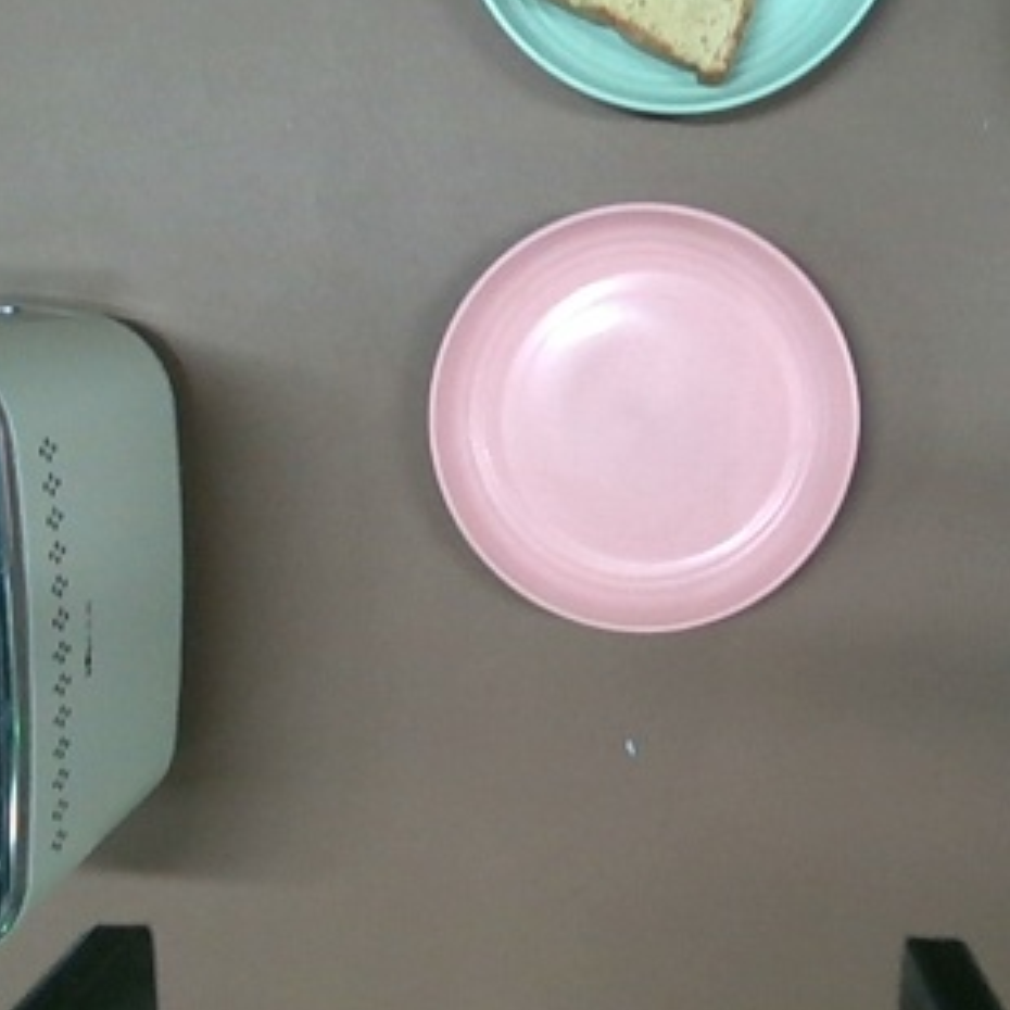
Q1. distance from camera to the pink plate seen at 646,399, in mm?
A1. Roughly 603 mm.

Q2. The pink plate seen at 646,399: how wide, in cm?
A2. Roughly 20.1 cm.

